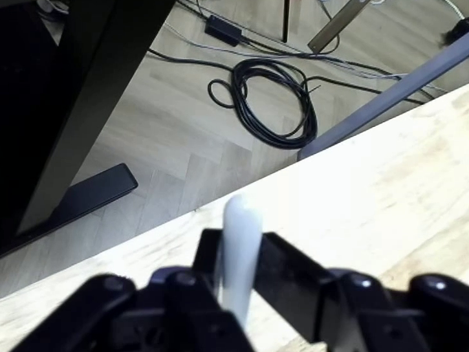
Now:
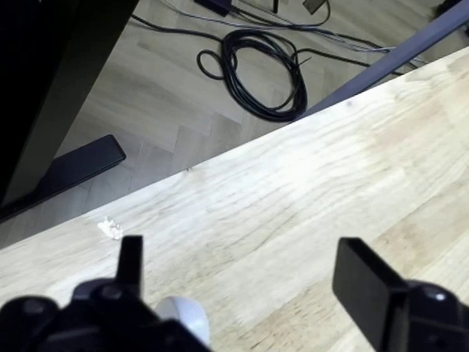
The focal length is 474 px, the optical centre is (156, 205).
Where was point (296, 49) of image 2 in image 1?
[306, 77]
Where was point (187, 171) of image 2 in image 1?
[195, 212]
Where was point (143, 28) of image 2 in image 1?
[155, 58]
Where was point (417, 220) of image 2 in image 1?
[422, 256]
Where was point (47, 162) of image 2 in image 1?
[62, 191]
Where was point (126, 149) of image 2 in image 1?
[138, 177]
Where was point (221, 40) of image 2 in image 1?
[231, 69]
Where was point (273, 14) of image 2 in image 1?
[283, 43]
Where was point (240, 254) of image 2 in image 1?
hidden
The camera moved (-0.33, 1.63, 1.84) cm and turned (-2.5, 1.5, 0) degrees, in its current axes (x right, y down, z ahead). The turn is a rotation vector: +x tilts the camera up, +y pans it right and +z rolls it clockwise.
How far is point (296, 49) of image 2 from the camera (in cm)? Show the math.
Match in image 1: (306, 77)
Lens distortion: small
Without the rotation = (306, 77) rotated by (2.5, -1.5, 0) degrees = (294, 56)
Shift in y = 56 - 49 = 7 px, too small to triangulate
Depth by eye: about 159.1 cm
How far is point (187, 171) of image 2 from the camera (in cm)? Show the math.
Match in image 1: (195, 212)
Lens distortion: small
Without the rotation = (195, 212) rotated by (2.5, -1.5, 0) degrees = (183, 191)
Shift in y = 191 - 171 = 20 px
Pixels from centre = 191 - 205 = -14 px
Depth = (focal length * move down - pixels from centre * move ahead) / shift = (474 * 1.63 - (-14) * 1.84) / 20 = (772.62 - (-25.76)) / 20 = 798.38 / 20 = 39.9 cm
